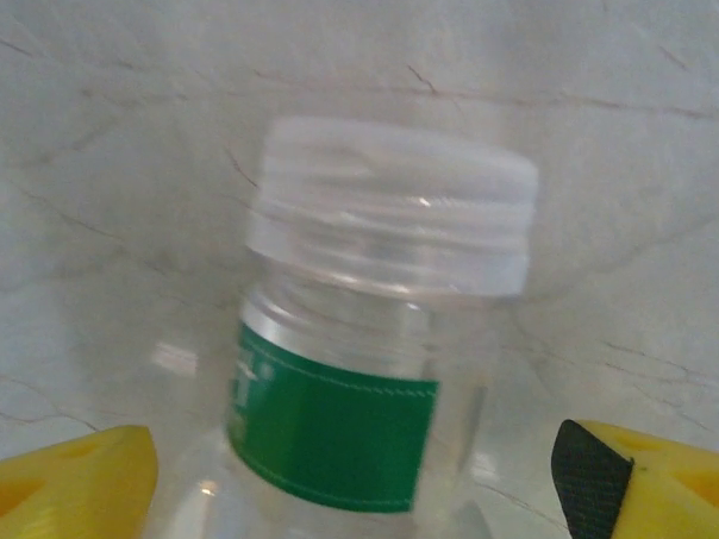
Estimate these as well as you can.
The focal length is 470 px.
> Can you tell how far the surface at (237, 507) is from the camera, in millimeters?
109 millimeters
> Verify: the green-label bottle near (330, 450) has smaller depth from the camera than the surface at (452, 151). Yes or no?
yes
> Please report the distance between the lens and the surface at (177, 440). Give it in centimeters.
11.2 centimeters
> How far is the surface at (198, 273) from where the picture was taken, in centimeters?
10.5 centimeters
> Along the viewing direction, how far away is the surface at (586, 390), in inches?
4.0 inches
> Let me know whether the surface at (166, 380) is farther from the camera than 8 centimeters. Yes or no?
yes
